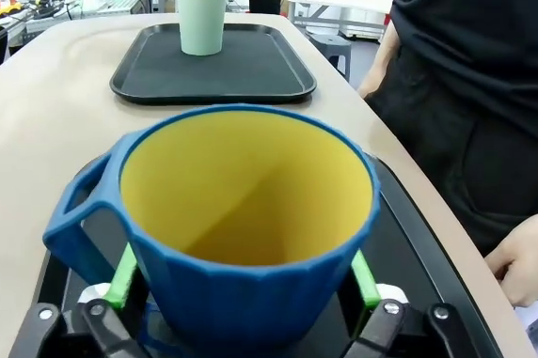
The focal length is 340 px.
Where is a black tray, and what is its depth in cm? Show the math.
Position in the image: (257, 69)
Edges: (120, 64), (303, 63)
Apparent size = sqrt((303 - 120)^2 + (64 - 63)^2) = 183 px
Real size ≈ 26.9 cm
Depth = focal length * real size / apparent size = 340 * 26.9 / 183 = 50.0 cm
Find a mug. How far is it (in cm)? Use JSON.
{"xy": [245, 205], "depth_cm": 14.5}
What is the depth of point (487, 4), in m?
0.244
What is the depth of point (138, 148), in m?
0.108
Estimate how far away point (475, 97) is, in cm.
28.4
